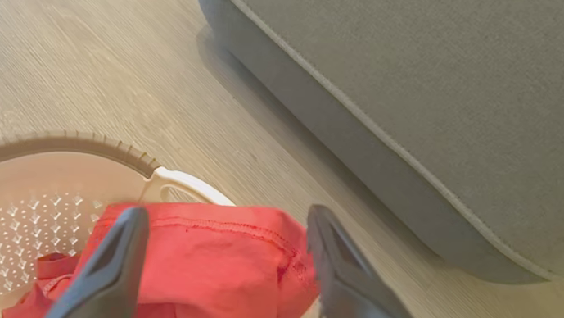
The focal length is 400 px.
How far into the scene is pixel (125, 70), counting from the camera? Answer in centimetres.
About 49.5 centimetres.
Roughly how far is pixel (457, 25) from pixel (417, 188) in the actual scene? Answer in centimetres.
16.7 centimetres
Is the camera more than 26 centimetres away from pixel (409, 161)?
Yes
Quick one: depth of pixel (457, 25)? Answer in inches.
That's 14.0 inches.
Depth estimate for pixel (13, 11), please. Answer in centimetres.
Close to 47.4 centimetres.
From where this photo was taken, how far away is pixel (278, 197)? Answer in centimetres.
47.7 centimetres, roughly.
